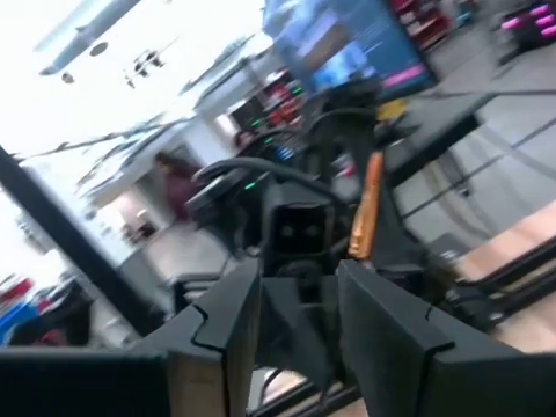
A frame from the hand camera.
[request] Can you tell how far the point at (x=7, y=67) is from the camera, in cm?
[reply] ~305.6 centimeters
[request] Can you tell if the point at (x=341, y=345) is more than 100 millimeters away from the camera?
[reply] Yes
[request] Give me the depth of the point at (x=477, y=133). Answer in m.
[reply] ~3.289 meters
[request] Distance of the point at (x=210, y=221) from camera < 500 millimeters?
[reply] Yes
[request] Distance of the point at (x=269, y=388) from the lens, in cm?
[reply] ~70.6 centimeters
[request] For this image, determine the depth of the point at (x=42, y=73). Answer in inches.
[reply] ~123.8 inches
